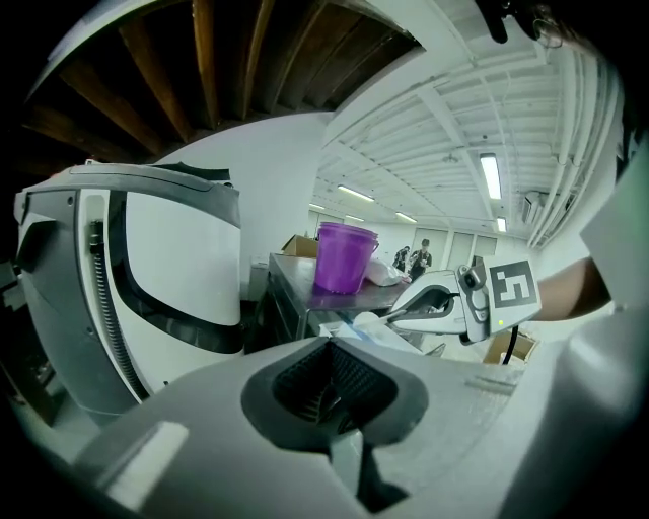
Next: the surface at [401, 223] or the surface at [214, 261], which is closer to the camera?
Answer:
The surface at [401, 223] and the surface at [214, 261] differ in depth, and the closer of them is the surface at [214, 261].
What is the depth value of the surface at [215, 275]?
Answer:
The surface at [215, 275] is at a depth of 31cm.
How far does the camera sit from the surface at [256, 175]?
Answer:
The camera depth at the surface at [256, 175] is 132cm.
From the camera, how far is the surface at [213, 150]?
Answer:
The surface at [213, 150] sits 101cm from the camera.
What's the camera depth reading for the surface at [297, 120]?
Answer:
From the look of it, the surface at [297, 120] is 132cm from the camera.
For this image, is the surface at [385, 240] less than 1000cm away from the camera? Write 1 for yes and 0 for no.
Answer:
1
